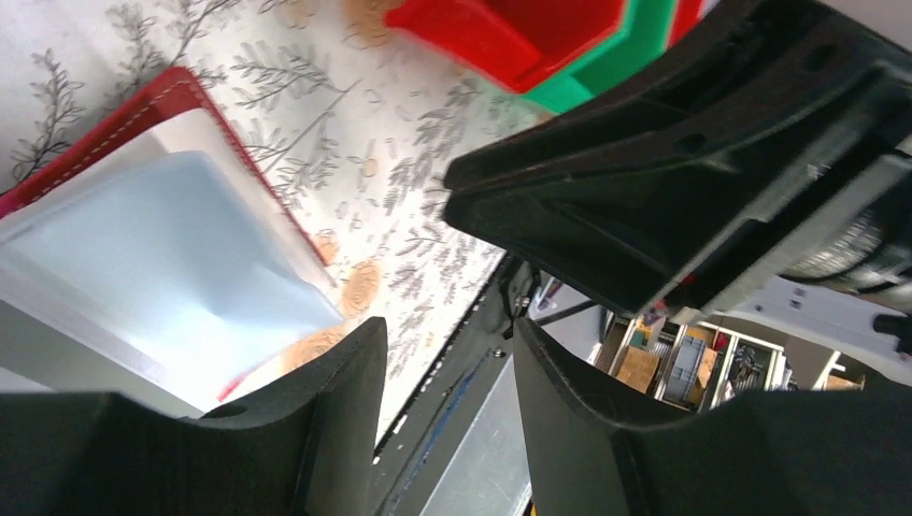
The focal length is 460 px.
Question: how much further does the gripper need to advance to be level with the red bin at <517, 38>
Measure in centimetres. Format: JSON
Answer: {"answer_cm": 14.6}

Question: Does reaching the red cover at <172, 96> mean moving the hand left or right? Format: JSON
Answer: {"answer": "left"}

Question: how far ahead of the gripper tips is the red cover at <172, 96> along its axis
Measure in centimetres. Format: JSON
Answer: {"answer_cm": 4.5}

